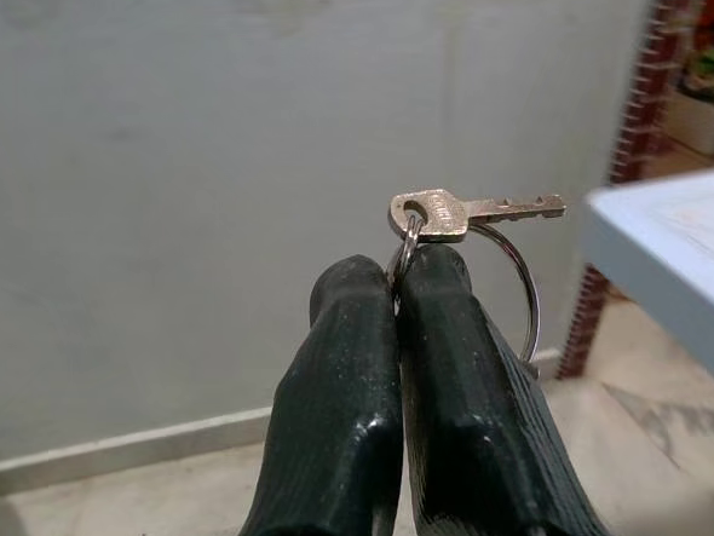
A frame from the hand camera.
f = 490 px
How far apart are the spot at pixel (695, 215) and the brass key at (470, 211) in real space, point to point? Give it in centimetres.
32.4 centimeters
How far into the scene is the spot at pixel (51, 292), counting from the camera? Give it in centimetres.
78.1 centimeters
Distance of the brass key at (470, 211) from the lens? Give it in centimetres.
10.5 centimeters
Say whether the spot at pixel (42, 517) sits closer to the lens than the spot at pixel (547, 30) does.
No
the depth at the spot at pixel (695, 215)? Give it in centimetres.
34.5 centimeters
